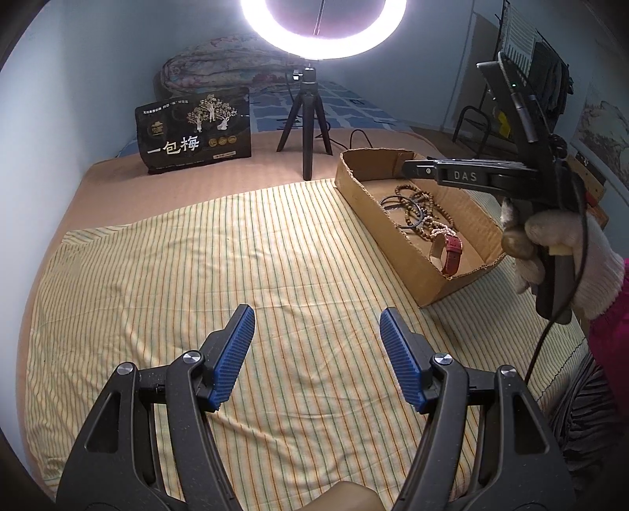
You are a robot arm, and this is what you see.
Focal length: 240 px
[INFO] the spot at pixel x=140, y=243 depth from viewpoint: 0.281 meters.
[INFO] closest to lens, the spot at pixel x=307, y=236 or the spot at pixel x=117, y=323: The spot at pixel x=117, y=323.
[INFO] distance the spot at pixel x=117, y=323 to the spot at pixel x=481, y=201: 0.661 meters.
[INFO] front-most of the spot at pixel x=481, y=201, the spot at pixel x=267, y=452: The spot at pixel x=267, y=452.
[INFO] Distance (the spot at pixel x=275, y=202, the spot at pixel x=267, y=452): 0.325 meters.
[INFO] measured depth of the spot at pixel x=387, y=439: 0.163 meters.
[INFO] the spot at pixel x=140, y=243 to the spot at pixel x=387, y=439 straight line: 0.382 meters.
